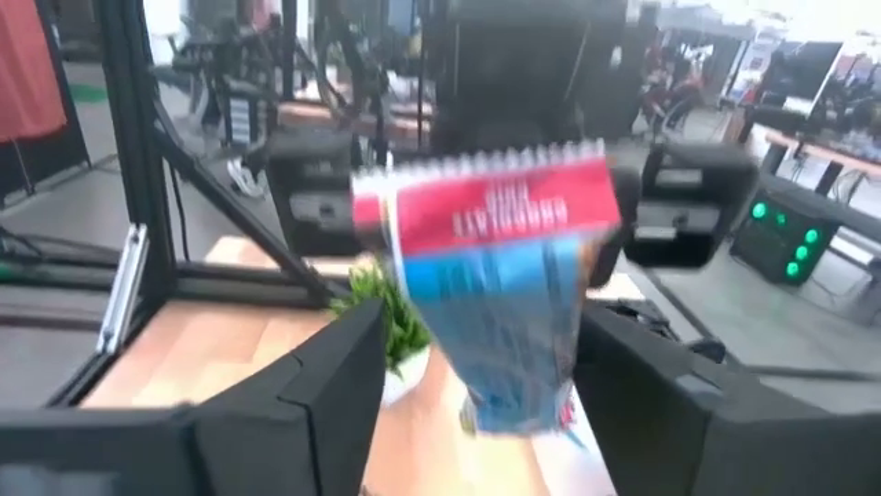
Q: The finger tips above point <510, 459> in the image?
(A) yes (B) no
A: A
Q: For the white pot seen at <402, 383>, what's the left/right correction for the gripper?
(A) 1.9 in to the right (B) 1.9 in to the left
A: B
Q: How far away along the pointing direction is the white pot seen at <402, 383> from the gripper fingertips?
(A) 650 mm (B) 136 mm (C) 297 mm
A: C
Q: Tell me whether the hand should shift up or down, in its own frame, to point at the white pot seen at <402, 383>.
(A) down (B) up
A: A
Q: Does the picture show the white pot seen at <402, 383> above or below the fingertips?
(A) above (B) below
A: B
